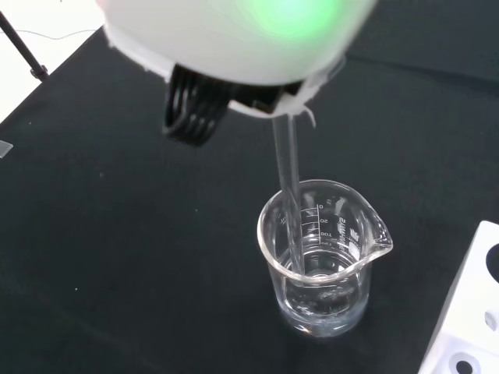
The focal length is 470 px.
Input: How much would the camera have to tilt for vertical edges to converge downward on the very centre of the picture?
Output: 38 deg.
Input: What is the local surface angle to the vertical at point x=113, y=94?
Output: 90 deg.
